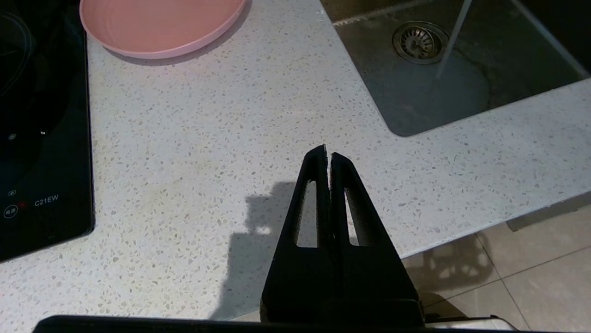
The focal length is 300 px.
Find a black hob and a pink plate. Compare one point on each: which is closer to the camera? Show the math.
Black hob: at (42, 115), depth ≈ 31.2 cm
Pink plate: at (159, 22), depth ≈ 36.3 cm
Depths: 31.2 < 36.3
Answer: black hob
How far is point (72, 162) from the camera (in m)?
0.290
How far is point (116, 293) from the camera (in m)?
0.248
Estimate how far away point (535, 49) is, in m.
0.596
